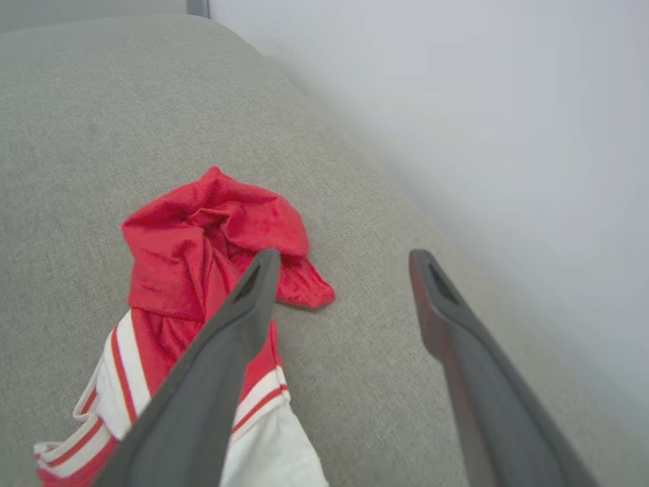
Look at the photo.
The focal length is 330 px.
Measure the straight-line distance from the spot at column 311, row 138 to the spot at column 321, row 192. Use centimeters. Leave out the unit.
10.3
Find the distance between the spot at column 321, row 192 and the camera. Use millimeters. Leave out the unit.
371
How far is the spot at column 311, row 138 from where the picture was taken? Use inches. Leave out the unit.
17.1
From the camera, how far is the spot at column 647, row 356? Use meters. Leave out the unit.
0.396
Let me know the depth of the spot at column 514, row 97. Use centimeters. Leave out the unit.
40.3
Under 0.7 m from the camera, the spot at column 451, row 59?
yes
